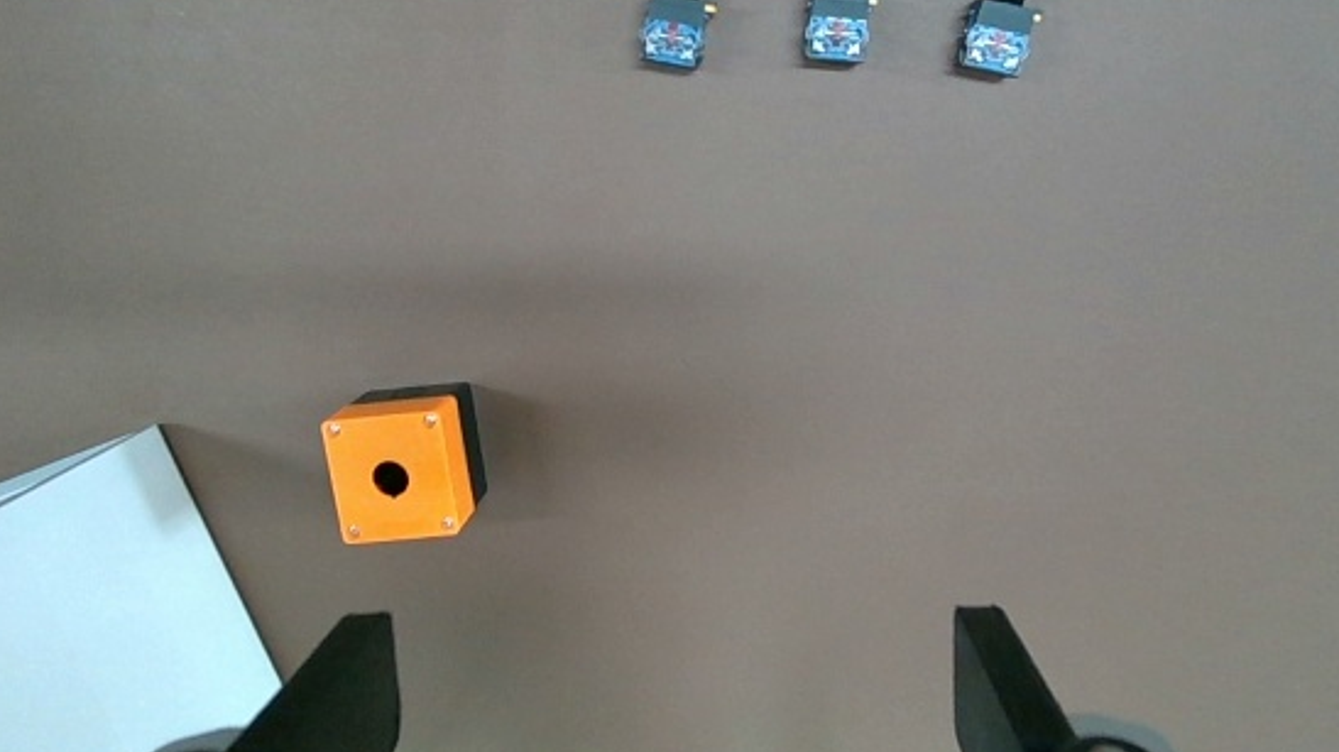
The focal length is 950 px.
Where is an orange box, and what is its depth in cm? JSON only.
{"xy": [402, 449], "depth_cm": 55.7}
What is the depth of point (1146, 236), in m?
0.589
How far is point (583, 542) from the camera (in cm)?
63.3
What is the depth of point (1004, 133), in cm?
58.1
